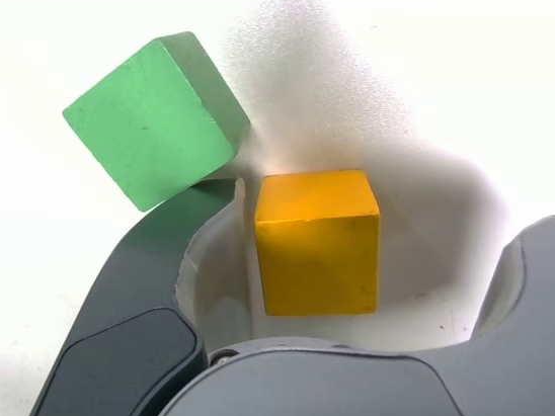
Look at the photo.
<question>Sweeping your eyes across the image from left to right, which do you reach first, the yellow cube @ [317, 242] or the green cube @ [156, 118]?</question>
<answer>The green cube.</answer>
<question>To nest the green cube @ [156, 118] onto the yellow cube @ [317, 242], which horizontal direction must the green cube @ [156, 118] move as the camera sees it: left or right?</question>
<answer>Right.</answer>
